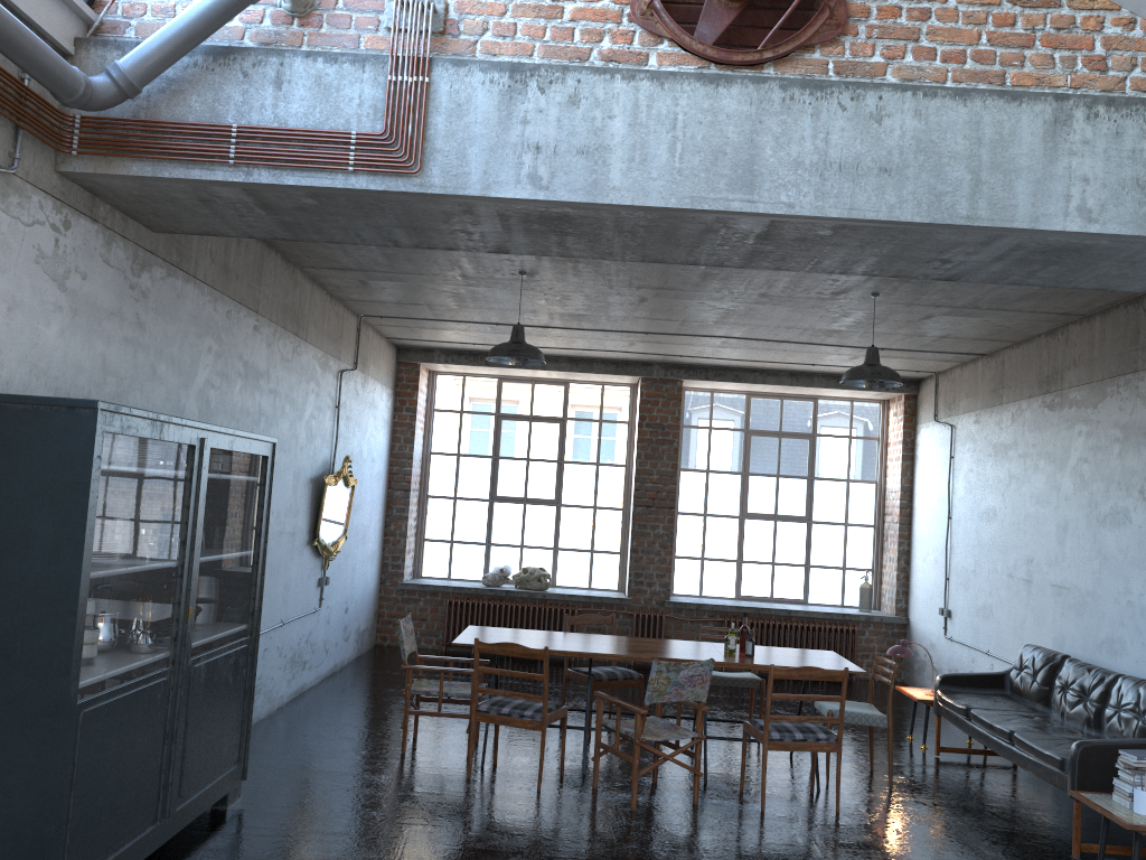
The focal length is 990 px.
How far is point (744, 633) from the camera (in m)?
7.910
